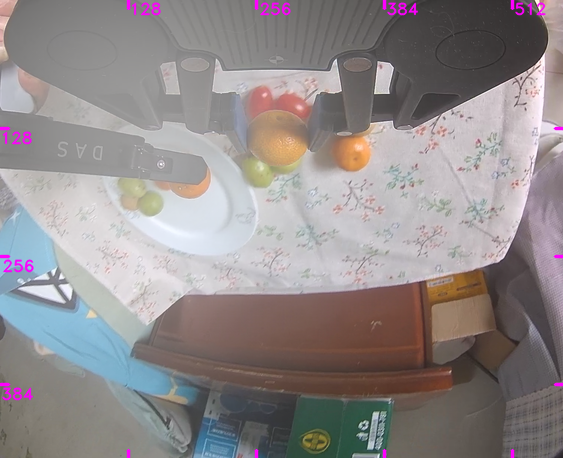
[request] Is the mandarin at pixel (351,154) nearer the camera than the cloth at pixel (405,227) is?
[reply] yes
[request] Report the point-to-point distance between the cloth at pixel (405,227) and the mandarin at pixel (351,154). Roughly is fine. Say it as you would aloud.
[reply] one hundred thirty-two millimetres
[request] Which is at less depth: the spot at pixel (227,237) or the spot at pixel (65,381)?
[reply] the spot at pixel (227,237)
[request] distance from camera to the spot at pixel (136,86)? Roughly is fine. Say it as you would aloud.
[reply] sixty-one millimetres
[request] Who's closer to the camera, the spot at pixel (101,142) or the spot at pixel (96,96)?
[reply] the spot at pixel (96,96)
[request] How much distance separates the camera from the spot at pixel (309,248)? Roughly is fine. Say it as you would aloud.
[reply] three hundred forty-eight millimetres
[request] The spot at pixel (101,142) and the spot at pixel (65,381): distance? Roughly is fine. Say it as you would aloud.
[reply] one thousand three hundred fifty-four millimetres
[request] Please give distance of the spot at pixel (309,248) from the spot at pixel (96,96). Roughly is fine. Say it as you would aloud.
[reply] three hundred seven millimetres
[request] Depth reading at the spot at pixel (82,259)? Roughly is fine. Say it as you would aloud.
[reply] three hundred thirty-five millimetres
